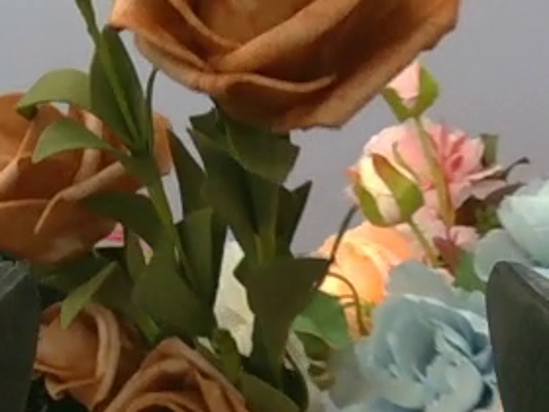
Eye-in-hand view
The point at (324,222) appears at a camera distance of 784 millimetres.
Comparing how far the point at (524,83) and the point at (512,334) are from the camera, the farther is the point at (524,83).
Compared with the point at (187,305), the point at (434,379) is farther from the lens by 58 millimetres.
